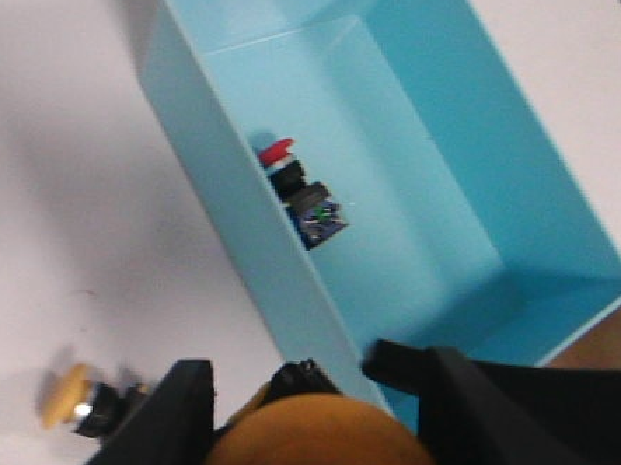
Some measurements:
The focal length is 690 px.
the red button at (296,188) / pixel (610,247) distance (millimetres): 237
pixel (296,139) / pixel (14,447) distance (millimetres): 283
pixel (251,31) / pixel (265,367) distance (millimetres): 257
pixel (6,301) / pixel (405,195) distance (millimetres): 308
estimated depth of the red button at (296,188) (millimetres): 503
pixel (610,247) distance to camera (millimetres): 506
